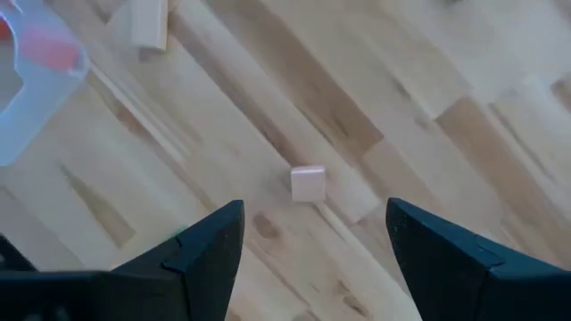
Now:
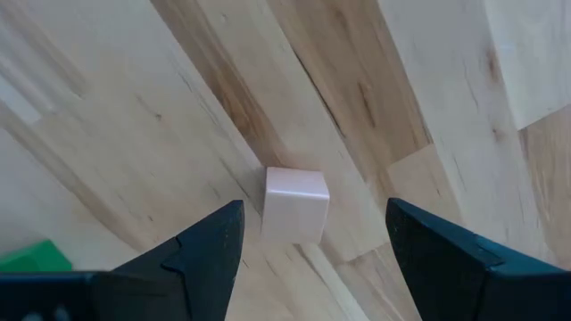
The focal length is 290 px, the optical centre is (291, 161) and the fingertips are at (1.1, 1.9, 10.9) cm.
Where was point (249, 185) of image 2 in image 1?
[285, 179]
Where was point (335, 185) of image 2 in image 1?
[333, 172]
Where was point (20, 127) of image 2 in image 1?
[175, 166]
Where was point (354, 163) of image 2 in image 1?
[342, 157]
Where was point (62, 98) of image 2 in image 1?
[192, 147]
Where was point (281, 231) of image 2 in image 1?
[302, 198]
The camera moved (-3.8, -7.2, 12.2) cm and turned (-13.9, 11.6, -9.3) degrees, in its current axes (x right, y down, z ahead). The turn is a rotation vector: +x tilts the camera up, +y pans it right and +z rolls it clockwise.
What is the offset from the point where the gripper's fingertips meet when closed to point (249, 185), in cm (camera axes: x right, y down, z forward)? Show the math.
In image 1: (285, 179)
Lens distortion: small
Without the rotation = (285, 179) rotated by (13.9, -11.6, 9.3) degrees = (228, 101)
Disparity in y = 101 - 185 = -84 px
Pixels from centre = 101 - 161 = -60 px
Depth = (focal length · move down - pixels from centre · move ahead) / disparity = (290 · (-7.2) - (-60) · 12.2) / (-84) = (-2088 - (-732)) / (-84) = -1356 / (-84) = 16.1 cm
Right of the camera = (x - centre x) · depth / focal length = (249 - 291) · 16.1 / 290 = -2.3 cm
Down from the camera = (y - centre y) · depth / focal length = (185 - 161) · 16.1 / 290 = 1.3 cm
From the fingertips = (right, down, depth) - fingertips = (-2.3, 1.3, 16.1) - (1.1, 1.9, 10.9) = (-3.4, -0.6, 5.2) cm
Between the fingers? no
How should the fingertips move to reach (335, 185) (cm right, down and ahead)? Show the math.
In image 1: (333, 172)
Lens distortion: small
Without the rotation = (333, 172) rotated by (13.9, -11.6, 9.3) degrees = (278, 103)
Disparity in y = 103 - 185 = -82 px
Pixels from centre = 103 - 161 = -58 px
Depth = (focal length · move down - pixels from centre · move ahead) / disparity = (290 · (-7.2) - (-58) · 12.2) / (-82) = (-2088 - (-707.6)) / (-82) = -1380.4 / (-82) = 16.8 cm
Right of the camera = (x - centre x) · depth / focal length = (335 - 291) · 16.8 / 290 = 2.5 cm
Down from the camera = (y - centre y) · depth / focal length = (185 - 161) · 16.8 / 290 = 1.4 cm
From the fingertips = (right, down, depth) - fingertips = (2.5, 1.4, 16.8) - (1.1, 1.9, 10.9) = (1.4, -0.5, 5.9) cm
Between the fingers? no
